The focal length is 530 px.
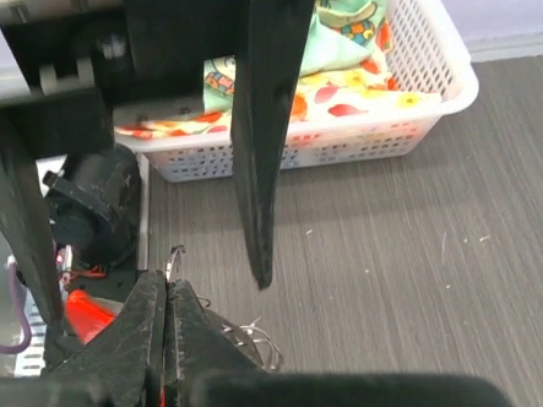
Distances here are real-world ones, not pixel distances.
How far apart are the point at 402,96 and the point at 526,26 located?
0.327m

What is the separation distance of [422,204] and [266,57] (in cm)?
43.0

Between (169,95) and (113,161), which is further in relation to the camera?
(113,161)

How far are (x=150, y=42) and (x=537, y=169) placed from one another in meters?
0.526

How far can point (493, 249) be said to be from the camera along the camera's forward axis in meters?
0.550

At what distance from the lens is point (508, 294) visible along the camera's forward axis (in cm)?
52.3

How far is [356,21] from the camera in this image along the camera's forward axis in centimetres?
66.2

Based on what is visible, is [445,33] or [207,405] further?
[445,33]

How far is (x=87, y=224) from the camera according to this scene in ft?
1.408

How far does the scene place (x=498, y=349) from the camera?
0.494m

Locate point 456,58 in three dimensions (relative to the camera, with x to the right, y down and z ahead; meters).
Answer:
(0.173, -0.138, 0.550)

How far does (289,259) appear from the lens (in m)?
0.543

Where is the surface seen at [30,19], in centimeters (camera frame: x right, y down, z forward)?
(-7.9, -6.1, 16.6)

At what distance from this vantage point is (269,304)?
51.5 centimetres

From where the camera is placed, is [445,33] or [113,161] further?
[445,33]

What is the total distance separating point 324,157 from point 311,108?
0.054m

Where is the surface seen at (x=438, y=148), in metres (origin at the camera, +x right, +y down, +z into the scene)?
(0.177, -0.059, 0.621)

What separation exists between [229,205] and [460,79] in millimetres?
252

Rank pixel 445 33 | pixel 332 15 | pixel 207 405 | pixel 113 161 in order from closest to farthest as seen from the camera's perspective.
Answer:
pixel 207 405 → pixel 113 161 → pixel 445 33 → pixel 332 15

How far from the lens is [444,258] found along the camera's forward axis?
545 millimetres

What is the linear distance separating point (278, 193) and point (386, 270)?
138mm

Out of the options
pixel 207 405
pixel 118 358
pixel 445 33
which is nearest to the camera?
pixel 207 405

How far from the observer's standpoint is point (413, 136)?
56.7cm
